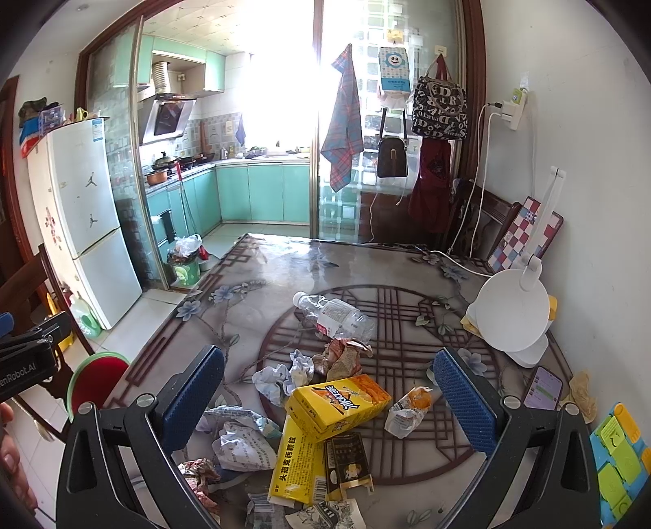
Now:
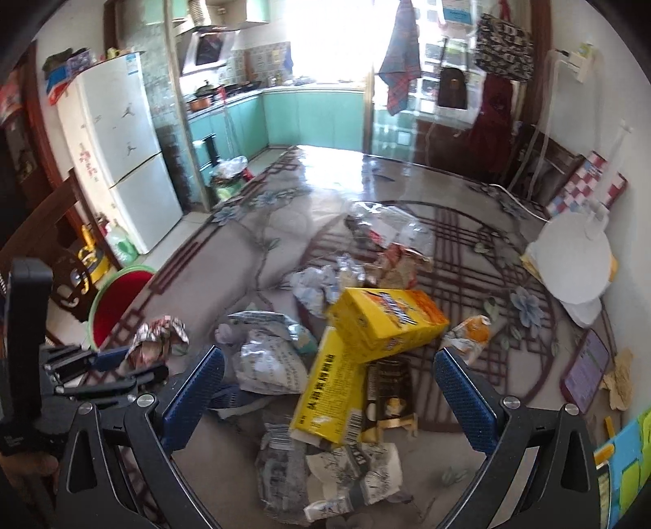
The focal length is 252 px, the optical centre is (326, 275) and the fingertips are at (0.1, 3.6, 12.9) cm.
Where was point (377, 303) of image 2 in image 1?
[323, 396]
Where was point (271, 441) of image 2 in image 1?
[255, 507]
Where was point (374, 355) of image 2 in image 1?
[326, 435]
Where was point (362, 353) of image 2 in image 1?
[315, 436]
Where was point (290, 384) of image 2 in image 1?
[263, 463]
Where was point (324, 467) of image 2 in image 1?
[302, 522]
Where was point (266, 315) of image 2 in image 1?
[236, 411]
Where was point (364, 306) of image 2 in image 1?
[312, 402]
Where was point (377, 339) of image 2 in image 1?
[325, 425]
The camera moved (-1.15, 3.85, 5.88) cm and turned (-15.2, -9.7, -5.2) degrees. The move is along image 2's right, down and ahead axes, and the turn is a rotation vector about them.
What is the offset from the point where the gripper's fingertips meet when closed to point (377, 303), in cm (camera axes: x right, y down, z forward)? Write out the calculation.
Match in image 1: (323, 396)
Lens distortion: too large to triangulate
Estimated depth ≈ 21.4 cm
Right of the camera = (x - centre x) · depth / focal length = (377 - 326) · 21.4 / 252 = 4.3 cm
Down from the camera = (y - centre y) · depth / focal length = (303 - 275) · 21.4 / 252 = 2.4 cm
Offset = (right, down, depth) - fingertips = (4.3, 2.4, 21.4) - (0.1, 3.6, 12.9) = (4.2, -1.2, 8.5) cm
Would closing now pinch that exact spot? no
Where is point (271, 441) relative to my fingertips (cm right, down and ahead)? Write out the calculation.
Match in image 1: (255, 507)
Lens distortion: too large to triangulate
Estimated depth ≈ 18.5 cm
Right of the camera ≈ -4.9 cm
Down from the camera ≈ 14.9 cm
Offset = (right, down, depth) - fingertips = (-4.9, 14.9, 18.5) - (0.1, 3.6, 12.9) = (-5.0, 11.3, 5.6) cm
Would closing now pinch that exact spot? no
